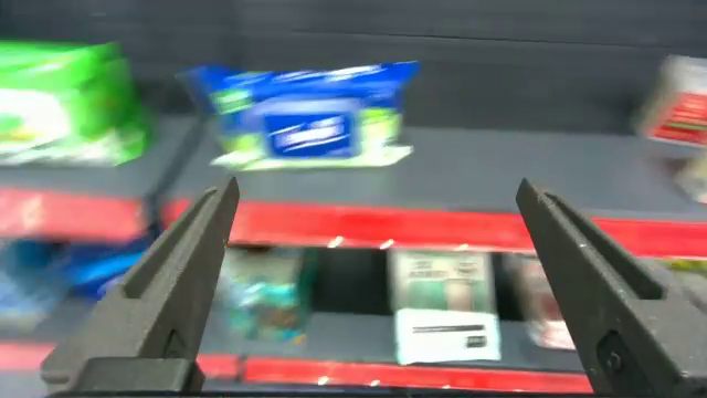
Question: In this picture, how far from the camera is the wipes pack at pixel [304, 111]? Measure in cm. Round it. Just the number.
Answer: 33

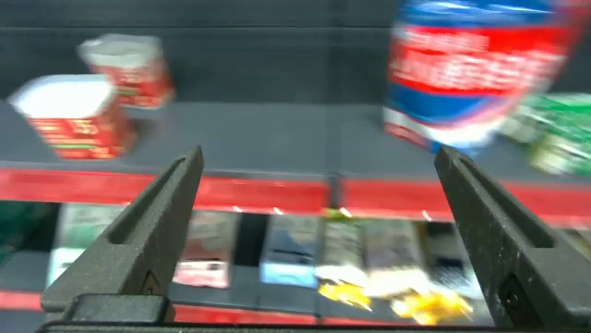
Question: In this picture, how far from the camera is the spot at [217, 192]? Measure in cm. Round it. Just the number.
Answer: 34

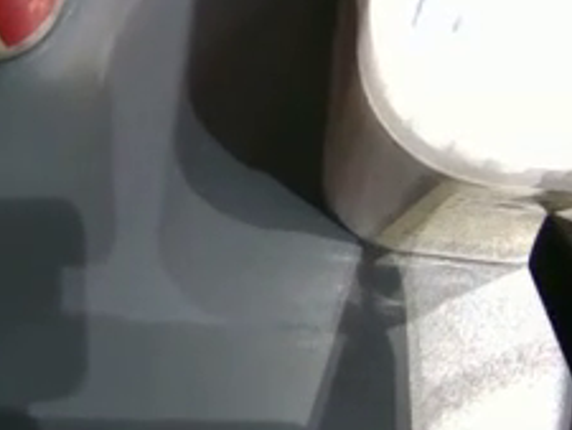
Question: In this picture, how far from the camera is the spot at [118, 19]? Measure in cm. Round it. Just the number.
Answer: 19

